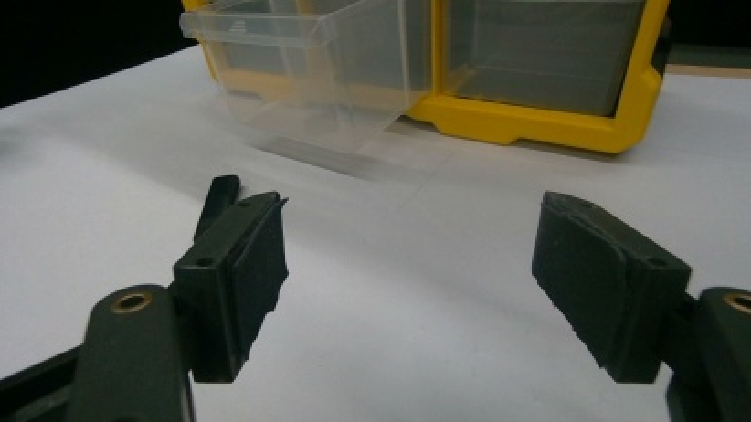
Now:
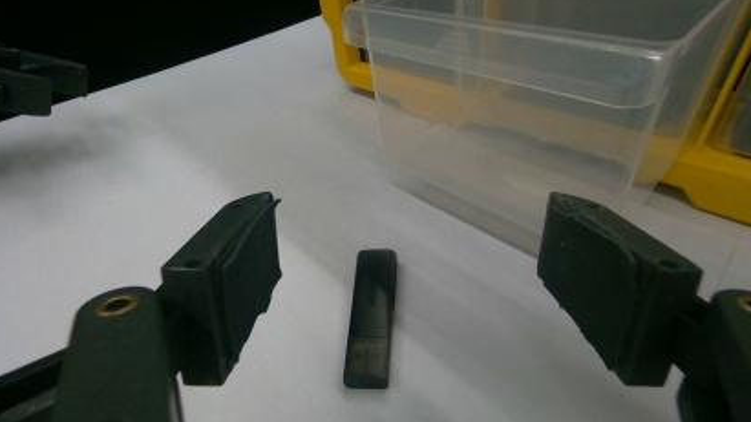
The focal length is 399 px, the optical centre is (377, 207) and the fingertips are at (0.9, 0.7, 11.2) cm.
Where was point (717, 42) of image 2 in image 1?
[393, 18]
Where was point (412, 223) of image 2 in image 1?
[256, 164]
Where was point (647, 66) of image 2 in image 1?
[316, 23]
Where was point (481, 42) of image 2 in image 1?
[252, 26]
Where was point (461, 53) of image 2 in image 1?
[241, 32]
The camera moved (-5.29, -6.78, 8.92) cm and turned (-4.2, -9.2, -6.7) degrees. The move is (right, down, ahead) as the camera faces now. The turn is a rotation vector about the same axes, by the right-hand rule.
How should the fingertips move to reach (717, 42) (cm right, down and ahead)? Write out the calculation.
Same point in image 1: (393, 18)
Lens distortion: small
Corrected for the turn = (393, 18) rotated by (4.2, 9.2, 6.7) degrees = (485, -17)
Shift in x = 485 - 717 = -232 px
Pixels from centre = 485 - 377 = 108 px
Depth = (focal length × move right - pixels from centre × move ahead) / shift = (399 × (-5.29) - 108 × 8.92) / (-232) = (-2110.71 - 963.36) / (-232) = -3074.07 / (-232) = 13.3 cm
Right of the camera ≈ 11.5 cm
Down from the camera ≈ -5.5 cm
From the fingertips = (right, down, depth) - fingertips = (11.5, -5.5, 13.3) - (0.9, 0.7, 11.2) = (10.6, -6.2, 2.1) cm
Between the fingers? no
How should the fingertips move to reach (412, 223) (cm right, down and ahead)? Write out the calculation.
Same point in image 1: (256, 164)
Lens distortion: small
Corrected for the turn = (256, 164) rotated by (4.2, 9.2, 6.7) degrees = (329, 126)
Shift in y = 126 - 223 = -97 px
Pixels from centre = 126 - 207 = -81 px
Depth = (focal length × move down - pixels from centre × move ahead) / shift = (399 × (-6.78) - (-81) × 8.92) / (-97) = (-2705.22 - (-722.52)) / (-97) = -1982.7 / (-97) = 20.4 cm
Right of the camera = (x - centre x) × depth / focal length = (412 - 377) × 20.4 / 399 = 1.8 cm
Down from the camera = (y - centre y) × depth / focal length = (223 - 207) × 20.4 / 399 = 0.8 cm
From the fingertips = (right, down, depth) - fingertips = (1.8, 0.8, 20.4) - (0.9, 0.7, 11.2) = (0.9, 0.1, 9.2) cm
Between the fingers? no
